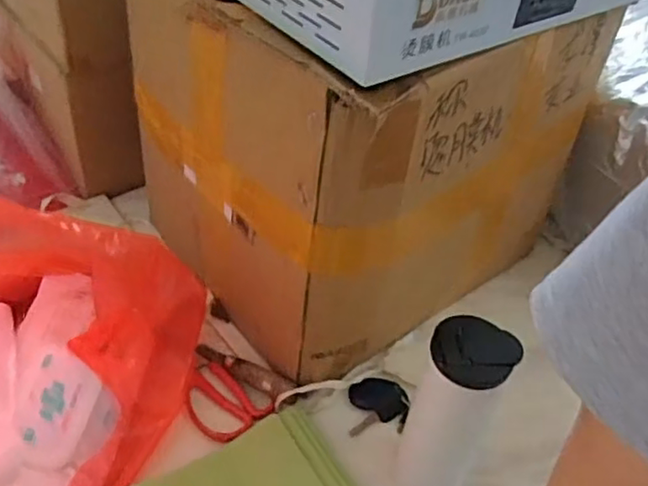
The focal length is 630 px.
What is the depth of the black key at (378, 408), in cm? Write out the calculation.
Opposite edges: (347, 400), (410, 400)
Actual size: about 7.0 cm
Apparent size = 410 - 347 = 63 px
Distance from the camera = focal length * actual size / apparent size = 630 * 7.0 / 63 = 70.0 cm
